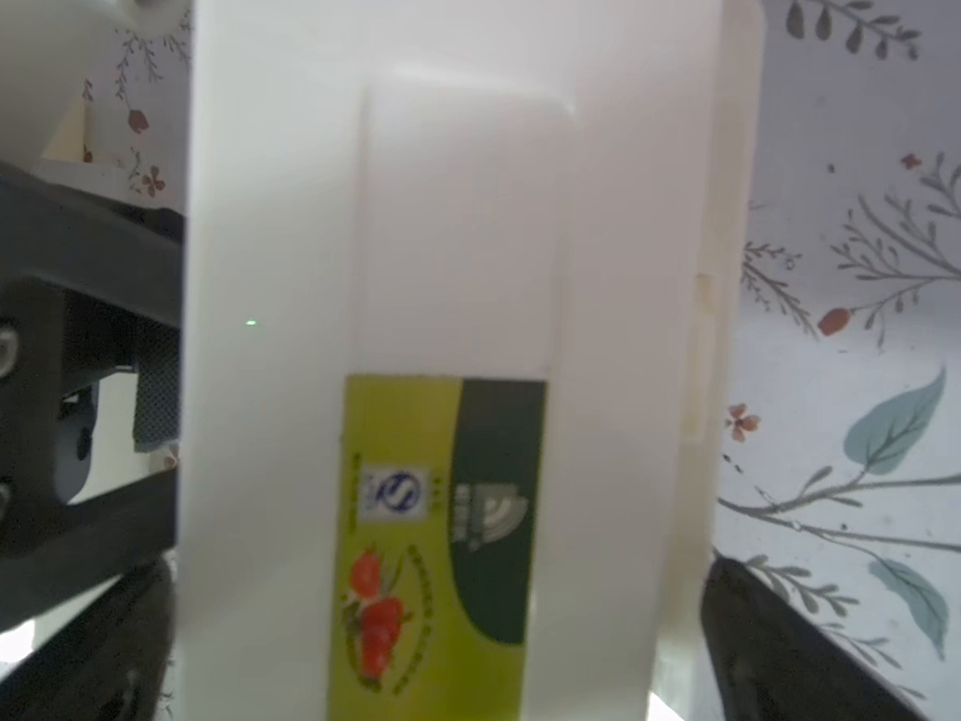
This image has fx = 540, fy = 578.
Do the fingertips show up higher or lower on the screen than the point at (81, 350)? lower
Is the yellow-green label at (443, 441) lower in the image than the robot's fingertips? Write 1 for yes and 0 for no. 0
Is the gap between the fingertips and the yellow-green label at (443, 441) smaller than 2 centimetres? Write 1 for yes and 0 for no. 0
